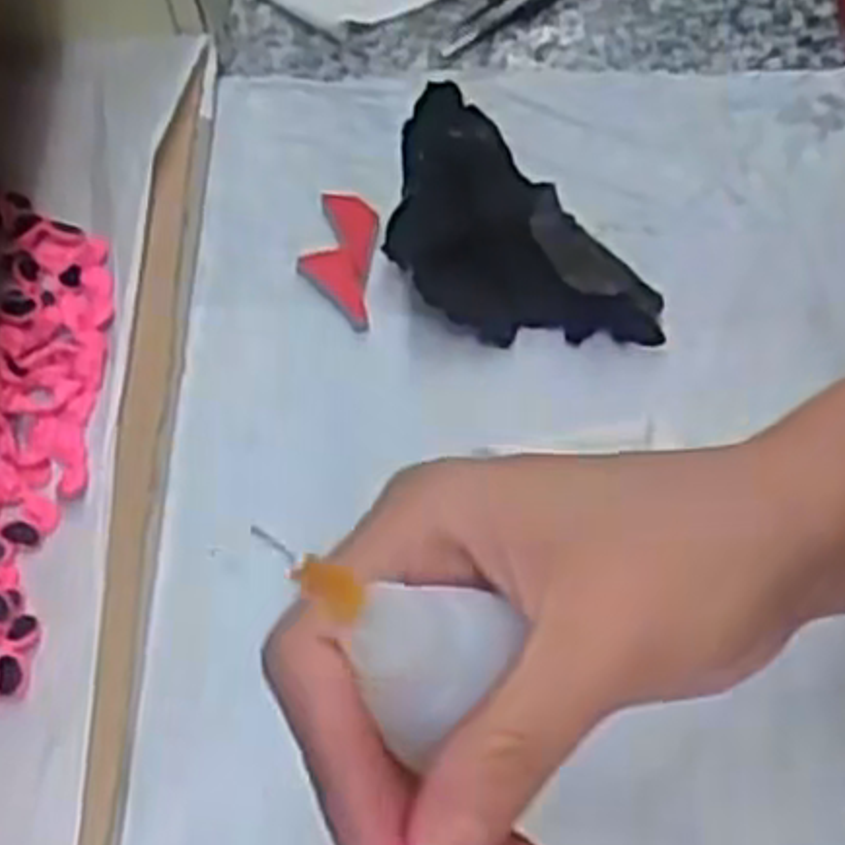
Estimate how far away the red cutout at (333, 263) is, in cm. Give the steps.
Opposite edges: (365, 200), (352, 329)
True size ≈ 4.2 cm
Size in the image = √((365 − 352)² + (329 − 200)²) = 130 px
Focal length ≈ 1380 px
Depth = focal length × true size ÷ size in the image = 1380 × 4.2 ÷ 130 = 44.6 cm
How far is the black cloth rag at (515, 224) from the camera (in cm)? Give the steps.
Opposite edges: (422, 91), (664, 344)
True size ≈ 11.1 cm
Size in the image = √((664 − 422)² + (344 − 91)²) = 350 px
Depth = focal length × true size ÷ size in the image = 1380 × 11.1 ÷ 350 = 43.8 cm
